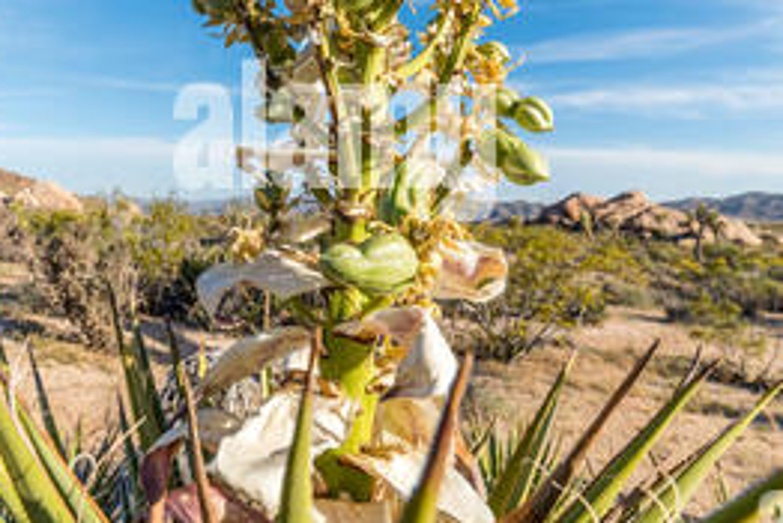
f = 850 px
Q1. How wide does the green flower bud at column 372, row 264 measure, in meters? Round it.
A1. 0.03

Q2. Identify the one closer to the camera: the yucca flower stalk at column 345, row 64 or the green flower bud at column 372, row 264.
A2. green flower bud

